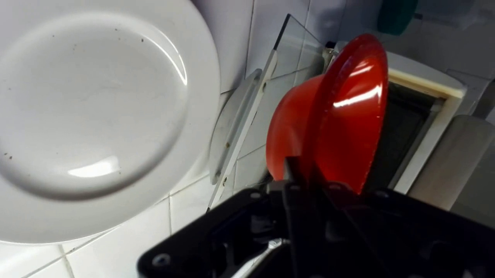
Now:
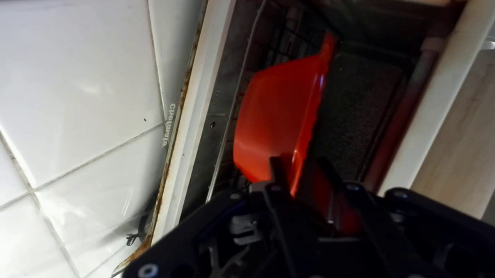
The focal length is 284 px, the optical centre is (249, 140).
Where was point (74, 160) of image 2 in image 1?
[251, 148]
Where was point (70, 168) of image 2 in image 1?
[249, 152]
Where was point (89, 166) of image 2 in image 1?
[253, 152]
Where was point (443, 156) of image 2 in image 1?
[436, 167]
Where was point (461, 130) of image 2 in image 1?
[447, 155]
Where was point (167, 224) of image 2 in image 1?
hidden
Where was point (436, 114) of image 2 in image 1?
[429, 144]
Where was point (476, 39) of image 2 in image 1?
[448, 114]
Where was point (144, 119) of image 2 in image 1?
hidden
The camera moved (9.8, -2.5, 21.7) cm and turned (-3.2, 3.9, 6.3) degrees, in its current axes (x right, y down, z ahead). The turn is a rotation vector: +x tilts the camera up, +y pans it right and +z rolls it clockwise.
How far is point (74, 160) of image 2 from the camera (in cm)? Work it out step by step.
Match in image 1: (251, 148)
Lens distortion: small
Corrected for the turn = (251, 148) rotated by (3.2, -3.9, -6.3) degrees = (232, 133)
Disparity in x = 232 - 74 = 158 px
Pixels from centre = 232 - 249 = -17 px
Depth = (focal length · move right - pixels from centre · move ahead) / disparity = (284 · 9.8 - (-17) · 21.7) / 158 = (2783.2 - (-368.9)) / 158 = 3152.1 / 158 = 19.9 cm
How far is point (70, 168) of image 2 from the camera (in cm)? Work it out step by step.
Match in image 1: (249, 152)
Lens distortion: small
Corrected for the turn = (249, 152) rotated by (3.2, -3.9, -6.3) degrees = (230, 137)
Disparity in x = 230 - 70 = 160 px
Pixels from centre = 230 - 249 = -19 px
Depth = (focal length · move right - pixels from centre · move ahead) / disparity = (284 · 9.8 - (-19) · 21.7) / 160 = (2783.2 - (-412.3)) / 160 = 3195.5 / 160 = 20.0 cm
